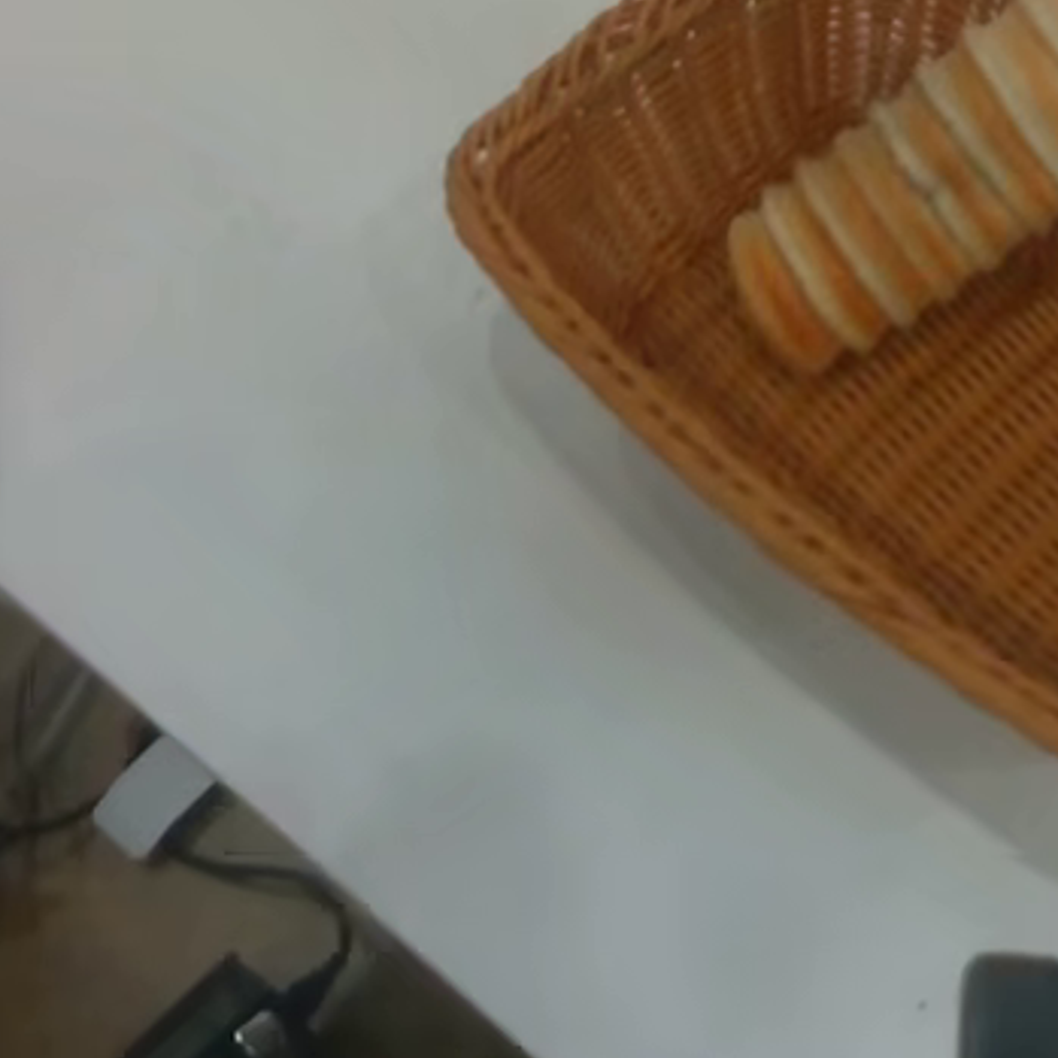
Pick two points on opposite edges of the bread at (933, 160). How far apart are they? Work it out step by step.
Actual size ~ 5.9 cm
Edges: (886, 102), (1007, 253)
Apparent size = sqrt((1007 - 886)**2 + (253 - 102)**2) = 193 px
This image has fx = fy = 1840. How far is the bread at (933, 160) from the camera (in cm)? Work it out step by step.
Depth = focal length * actual size / apparent size = 1840 * 5.9 / 193 = 56.2 cm
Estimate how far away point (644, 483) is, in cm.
60.0
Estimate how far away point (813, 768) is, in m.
0.555
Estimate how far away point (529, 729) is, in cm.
56.6
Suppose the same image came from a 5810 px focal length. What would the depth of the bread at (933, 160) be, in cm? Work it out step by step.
Depth = focal length * actual size / apparent size = 5810 * 5.9 / 193 = 177.6 cm
